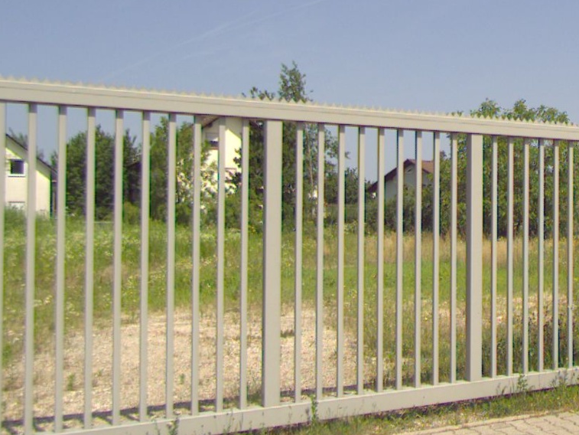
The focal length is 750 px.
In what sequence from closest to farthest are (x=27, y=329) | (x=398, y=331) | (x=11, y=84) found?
1. (x=11, y=84)
2. (x=398, y=331)
3. (x=27, y=329)

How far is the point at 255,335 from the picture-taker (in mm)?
9151

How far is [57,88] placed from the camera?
4485 mm

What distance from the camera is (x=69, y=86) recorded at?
4520 mm

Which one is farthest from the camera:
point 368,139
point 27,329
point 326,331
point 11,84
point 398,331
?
point 27,329

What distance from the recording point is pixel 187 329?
9.96 metres

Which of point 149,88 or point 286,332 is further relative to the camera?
point 286,332

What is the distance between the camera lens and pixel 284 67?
49454mm

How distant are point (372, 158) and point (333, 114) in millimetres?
405

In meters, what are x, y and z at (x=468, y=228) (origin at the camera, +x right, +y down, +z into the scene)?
(1.28, 0.08, 5.33)

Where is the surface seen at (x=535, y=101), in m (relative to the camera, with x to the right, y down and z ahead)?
(11.55, -5.30, 34.19)

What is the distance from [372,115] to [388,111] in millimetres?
110

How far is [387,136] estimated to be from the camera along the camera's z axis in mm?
5162

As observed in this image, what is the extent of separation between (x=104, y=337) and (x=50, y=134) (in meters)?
5.43

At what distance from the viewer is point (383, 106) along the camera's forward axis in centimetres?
513

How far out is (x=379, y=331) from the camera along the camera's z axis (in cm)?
829

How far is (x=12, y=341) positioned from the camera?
30.7 ft

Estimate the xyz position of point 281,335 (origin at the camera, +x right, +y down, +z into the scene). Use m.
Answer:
(-0.06, 1.34, 9.23)

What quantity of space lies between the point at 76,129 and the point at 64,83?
247 mm

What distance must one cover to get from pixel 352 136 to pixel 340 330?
181 inches

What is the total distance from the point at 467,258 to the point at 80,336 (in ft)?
19.6

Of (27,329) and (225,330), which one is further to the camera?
(27,329)

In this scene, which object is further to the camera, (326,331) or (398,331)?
(326,331)
